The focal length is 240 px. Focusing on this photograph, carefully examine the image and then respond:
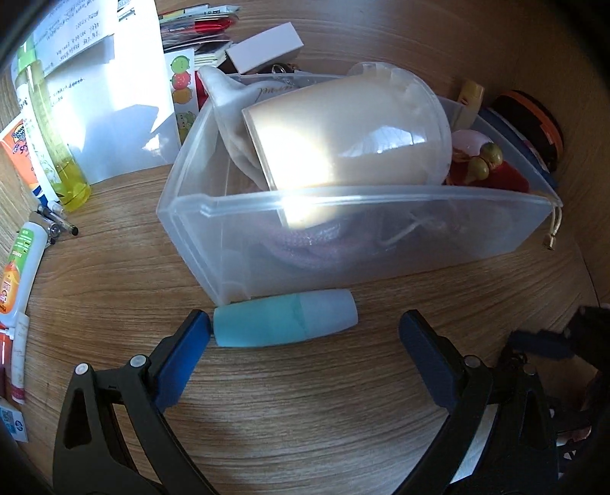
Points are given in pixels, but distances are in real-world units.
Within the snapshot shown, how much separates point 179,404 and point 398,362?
0.117 metres

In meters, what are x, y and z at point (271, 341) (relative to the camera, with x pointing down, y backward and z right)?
(0.045, -0.105, -0.016)

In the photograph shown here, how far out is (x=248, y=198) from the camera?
0.063m

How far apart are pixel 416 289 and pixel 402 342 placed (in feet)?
0.136

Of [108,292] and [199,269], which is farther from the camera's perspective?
[108,292]

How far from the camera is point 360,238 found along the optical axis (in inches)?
3.61

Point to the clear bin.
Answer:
(381, 244)

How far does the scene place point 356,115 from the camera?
6.3 centimetres

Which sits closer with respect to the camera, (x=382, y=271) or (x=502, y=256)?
(x=382, y=271)

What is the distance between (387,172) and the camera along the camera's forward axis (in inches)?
2.80

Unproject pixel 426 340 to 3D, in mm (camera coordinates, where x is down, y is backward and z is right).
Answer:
(38, -81, 50)

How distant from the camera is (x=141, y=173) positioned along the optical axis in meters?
0.190

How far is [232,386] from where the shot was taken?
96mm

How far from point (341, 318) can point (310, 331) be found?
16 millimetres

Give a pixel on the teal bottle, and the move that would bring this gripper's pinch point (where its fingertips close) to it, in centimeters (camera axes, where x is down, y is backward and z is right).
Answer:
(284,322), offset (0.1, 2.5, -0.9)

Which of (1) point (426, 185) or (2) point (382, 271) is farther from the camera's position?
(2) point (382, 271)

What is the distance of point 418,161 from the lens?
0.071 meters

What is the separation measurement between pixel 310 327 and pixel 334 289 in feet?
0.083

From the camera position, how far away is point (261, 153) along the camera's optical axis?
66 millimetres
